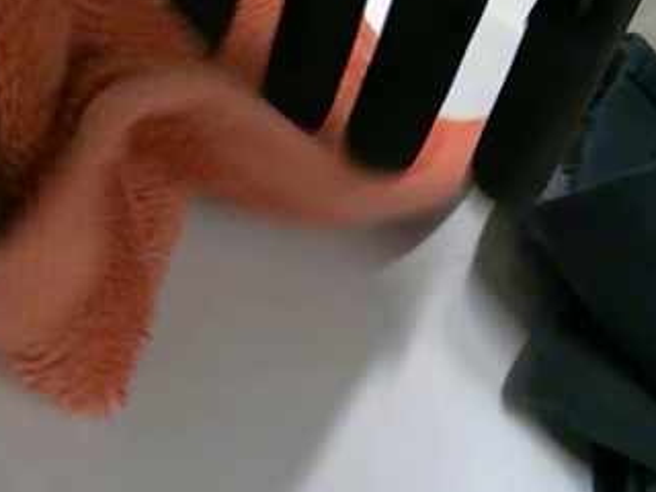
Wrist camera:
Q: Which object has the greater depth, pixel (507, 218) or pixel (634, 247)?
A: pixel (507, 218)
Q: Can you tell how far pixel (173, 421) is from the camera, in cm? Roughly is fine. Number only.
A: 14
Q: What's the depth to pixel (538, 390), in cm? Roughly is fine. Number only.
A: 19
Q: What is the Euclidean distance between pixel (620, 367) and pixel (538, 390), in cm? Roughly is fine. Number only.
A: 2
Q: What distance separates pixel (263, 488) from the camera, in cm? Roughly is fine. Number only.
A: 14
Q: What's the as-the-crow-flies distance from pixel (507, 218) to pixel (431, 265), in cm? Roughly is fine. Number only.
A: 5
